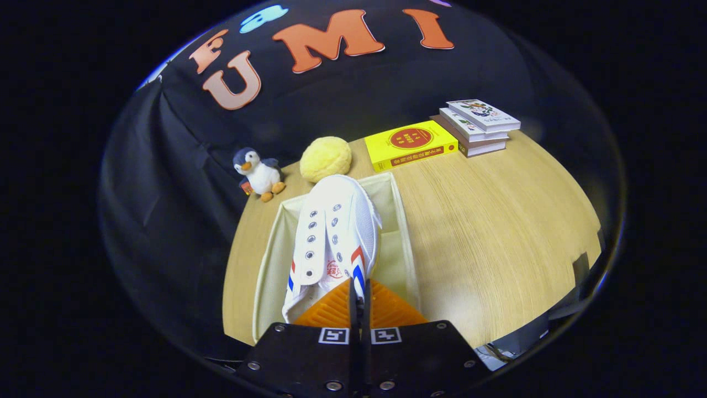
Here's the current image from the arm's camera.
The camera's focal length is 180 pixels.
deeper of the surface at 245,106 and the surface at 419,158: surface at 245,106
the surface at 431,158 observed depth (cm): 47.9
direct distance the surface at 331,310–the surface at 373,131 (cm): 77.5
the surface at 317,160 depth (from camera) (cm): 47.9
